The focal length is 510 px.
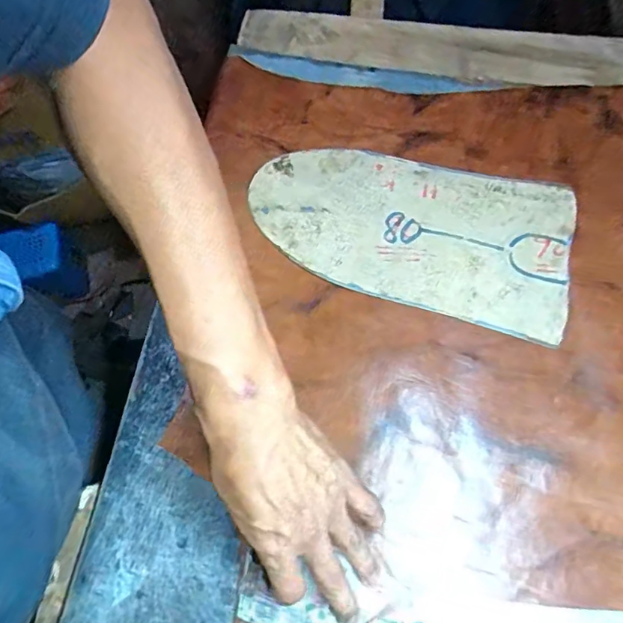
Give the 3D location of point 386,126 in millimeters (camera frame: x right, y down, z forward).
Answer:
(76, -190, 518)

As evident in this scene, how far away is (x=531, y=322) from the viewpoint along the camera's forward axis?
0.434 metres

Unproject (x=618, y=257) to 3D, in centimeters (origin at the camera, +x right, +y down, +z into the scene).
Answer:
(27.5, -4.8, 45.3)

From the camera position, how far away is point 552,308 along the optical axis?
440 millimetres

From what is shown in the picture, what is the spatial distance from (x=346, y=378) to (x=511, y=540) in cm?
16.8

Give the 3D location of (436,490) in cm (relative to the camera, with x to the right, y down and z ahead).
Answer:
(9.5, 13.5, 38.4)

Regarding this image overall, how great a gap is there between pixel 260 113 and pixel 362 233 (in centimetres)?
17.0

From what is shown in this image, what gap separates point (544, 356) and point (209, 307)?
11.67 inches

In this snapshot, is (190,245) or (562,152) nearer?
(190,245)

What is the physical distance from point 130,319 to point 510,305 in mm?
374

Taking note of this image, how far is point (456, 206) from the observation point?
1.579 feet

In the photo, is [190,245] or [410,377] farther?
[410,377]

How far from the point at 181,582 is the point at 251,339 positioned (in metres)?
0.202

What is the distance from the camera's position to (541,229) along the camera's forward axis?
1.545 feet

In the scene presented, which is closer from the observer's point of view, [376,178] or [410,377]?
[410,377]

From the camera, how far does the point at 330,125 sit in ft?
1.696

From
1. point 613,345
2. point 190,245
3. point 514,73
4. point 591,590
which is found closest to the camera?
point 190,245

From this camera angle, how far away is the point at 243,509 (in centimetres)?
29.3

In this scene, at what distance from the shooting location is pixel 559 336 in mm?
429

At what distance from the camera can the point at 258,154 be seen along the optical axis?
497 mm

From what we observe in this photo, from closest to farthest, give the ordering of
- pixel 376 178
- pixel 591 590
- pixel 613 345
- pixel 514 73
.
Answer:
pixel 591 590 → pixel 613 345 → pixel 376 178 → pixel 514 73

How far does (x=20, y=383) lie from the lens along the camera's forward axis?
279mm

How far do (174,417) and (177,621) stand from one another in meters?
0.141
